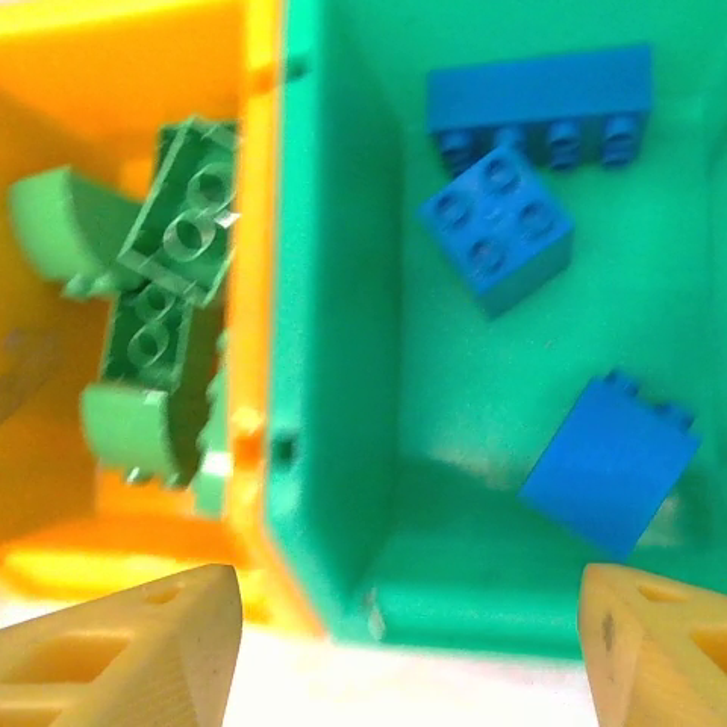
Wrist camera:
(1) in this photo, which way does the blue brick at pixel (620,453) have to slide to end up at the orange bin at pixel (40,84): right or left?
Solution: left
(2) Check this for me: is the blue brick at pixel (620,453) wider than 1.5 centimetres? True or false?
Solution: True
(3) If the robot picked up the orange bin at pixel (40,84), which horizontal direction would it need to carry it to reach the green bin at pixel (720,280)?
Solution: right
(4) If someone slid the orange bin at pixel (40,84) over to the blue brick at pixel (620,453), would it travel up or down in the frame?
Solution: down
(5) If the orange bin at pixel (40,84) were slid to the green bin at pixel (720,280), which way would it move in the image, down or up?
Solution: down
